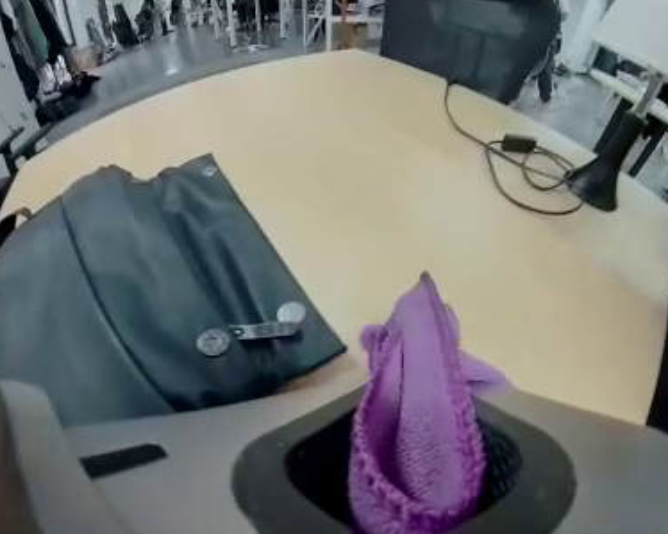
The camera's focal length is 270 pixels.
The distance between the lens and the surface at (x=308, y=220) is 28.5 centimetres.
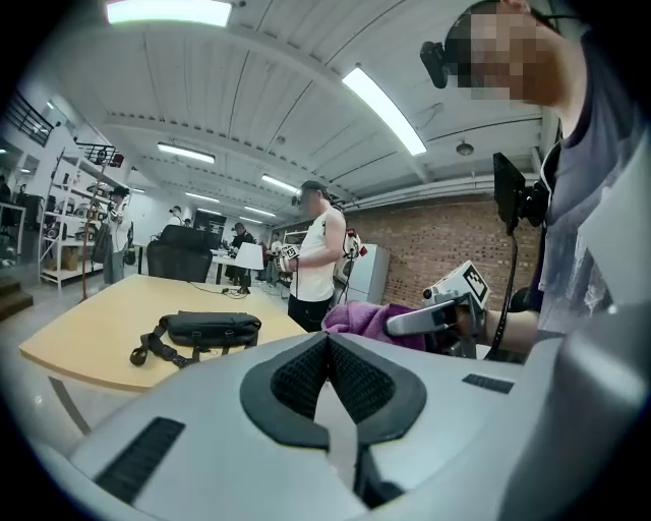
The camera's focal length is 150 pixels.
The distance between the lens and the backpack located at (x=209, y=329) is 38.9 centimetres.
